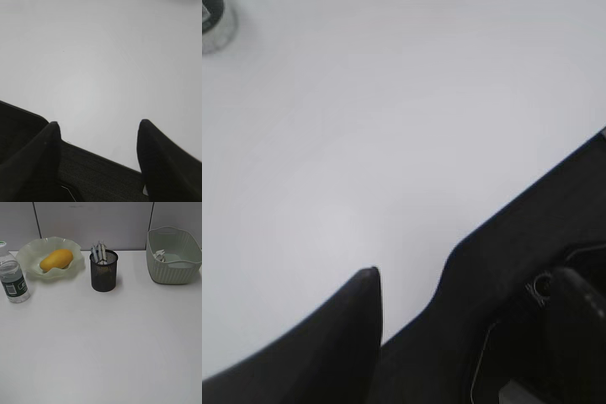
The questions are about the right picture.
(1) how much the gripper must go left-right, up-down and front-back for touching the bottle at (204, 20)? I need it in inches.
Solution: The bottle at (204, 20) is 8.3 inches left, 3.1 inches up and 10.5 inches forward.
